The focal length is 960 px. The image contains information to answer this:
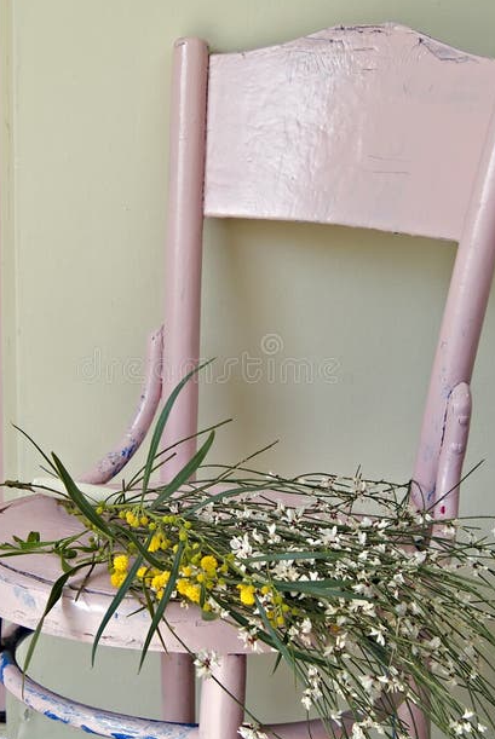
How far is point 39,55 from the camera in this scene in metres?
1.13

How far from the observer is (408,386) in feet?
3.96

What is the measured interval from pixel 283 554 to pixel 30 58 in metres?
0.74

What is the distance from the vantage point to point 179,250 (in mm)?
1038

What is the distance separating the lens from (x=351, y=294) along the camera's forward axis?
1190mm

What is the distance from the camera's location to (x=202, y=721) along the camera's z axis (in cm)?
70

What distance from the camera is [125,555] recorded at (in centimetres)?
69

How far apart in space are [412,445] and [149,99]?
0.54m

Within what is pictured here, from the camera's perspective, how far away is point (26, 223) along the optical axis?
45.9 inches

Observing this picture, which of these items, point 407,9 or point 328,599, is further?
point 407,9

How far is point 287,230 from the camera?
1179mm

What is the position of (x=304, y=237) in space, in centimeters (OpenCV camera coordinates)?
(7, -16, 118)

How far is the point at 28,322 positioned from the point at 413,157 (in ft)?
1.67

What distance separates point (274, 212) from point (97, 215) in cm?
25

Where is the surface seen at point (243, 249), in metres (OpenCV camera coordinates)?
(0.00, -0.15, 1.18)

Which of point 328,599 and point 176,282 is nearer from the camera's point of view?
point 328,599

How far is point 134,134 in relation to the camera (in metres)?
1.15

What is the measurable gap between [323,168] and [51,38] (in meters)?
0.38

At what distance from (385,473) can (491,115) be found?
48cm

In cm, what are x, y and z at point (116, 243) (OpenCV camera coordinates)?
(-16, -15, 117)
